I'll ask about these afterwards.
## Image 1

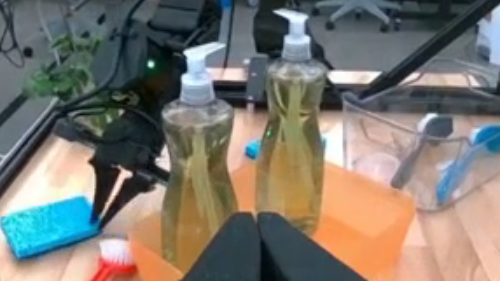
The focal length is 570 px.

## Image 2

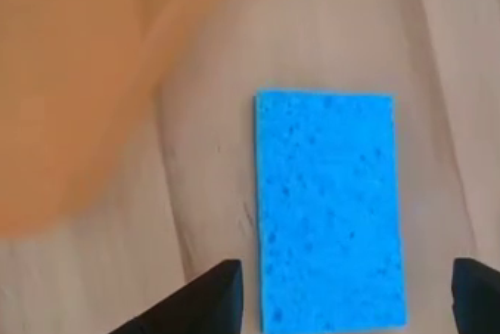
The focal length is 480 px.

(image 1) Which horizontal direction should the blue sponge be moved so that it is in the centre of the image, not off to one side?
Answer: right
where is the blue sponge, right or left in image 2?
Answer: right
